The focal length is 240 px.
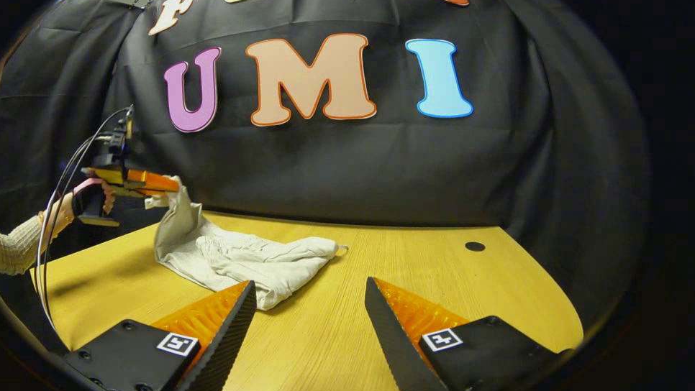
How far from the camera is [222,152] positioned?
662mm

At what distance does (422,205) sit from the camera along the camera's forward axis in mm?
652

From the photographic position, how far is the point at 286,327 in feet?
0.909

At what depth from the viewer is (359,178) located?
65.6 cm

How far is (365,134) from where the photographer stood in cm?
61.9

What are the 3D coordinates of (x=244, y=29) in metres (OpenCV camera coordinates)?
(-0.309, -0.634, 0.515)

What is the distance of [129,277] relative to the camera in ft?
0.998

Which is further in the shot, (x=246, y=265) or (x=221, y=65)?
(x=221, y=65)

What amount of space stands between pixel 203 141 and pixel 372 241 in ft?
2.156

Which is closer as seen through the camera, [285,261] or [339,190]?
[285,261]

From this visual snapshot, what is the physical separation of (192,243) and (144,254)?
0.530ft

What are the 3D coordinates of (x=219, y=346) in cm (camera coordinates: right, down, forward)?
(-5.2, 7.8, 6.9)

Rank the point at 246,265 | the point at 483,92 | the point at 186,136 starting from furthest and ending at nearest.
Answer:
the point at 186,136, the point at 483,92, the point at 246,265

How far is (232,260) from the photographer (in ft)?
1.491

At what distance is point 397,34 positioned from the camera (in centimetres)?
51.7

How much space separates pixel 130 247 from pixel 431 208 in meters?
0.920

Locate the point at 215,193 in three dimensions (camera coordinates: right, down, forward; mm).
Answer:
(-473, -5, 727)

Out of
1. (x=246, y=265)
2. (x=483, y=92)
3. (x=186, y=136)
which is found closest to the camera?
(x=246, y=265)

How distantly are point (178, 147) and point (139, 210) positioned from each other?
44.2cm

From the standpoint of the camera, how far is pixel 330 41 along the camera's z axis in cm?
53.3

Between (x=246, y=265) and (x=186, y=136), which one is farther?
(x=186, y=136)

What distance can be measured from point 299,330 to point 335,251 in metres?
0.237

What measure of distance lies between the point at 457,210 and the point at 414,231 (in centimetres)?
15.2
